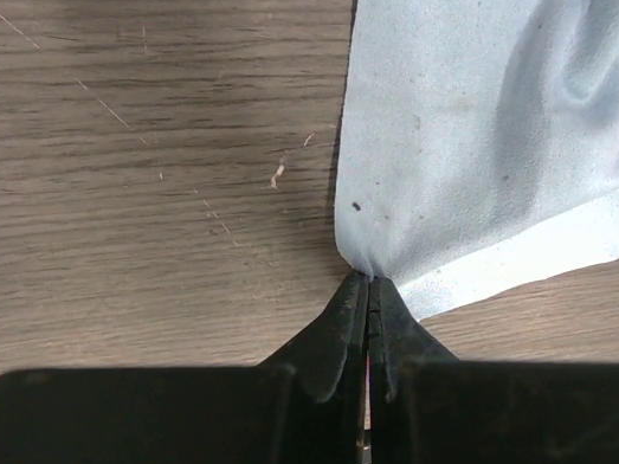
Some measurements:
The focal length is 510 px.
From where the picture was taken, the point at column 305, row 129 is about 0.12m away.
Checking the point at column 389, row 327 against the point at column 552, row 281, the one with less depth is the point at column 389, row 327.
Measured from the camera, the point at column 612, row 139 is 0.13m away.
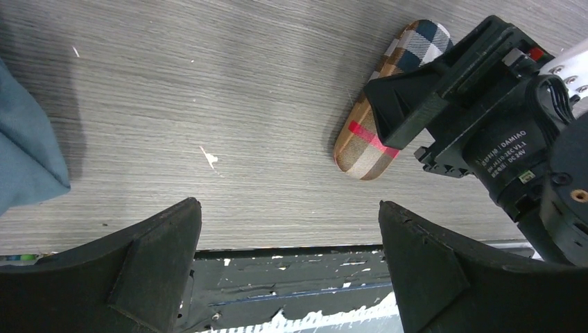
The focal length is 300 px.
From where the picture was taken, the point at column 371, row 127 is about 0.27m away.
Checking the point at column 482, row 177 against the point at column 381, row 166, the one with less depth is the point at column 482, row 177.
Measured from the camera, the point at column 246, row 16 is 0.23m away.
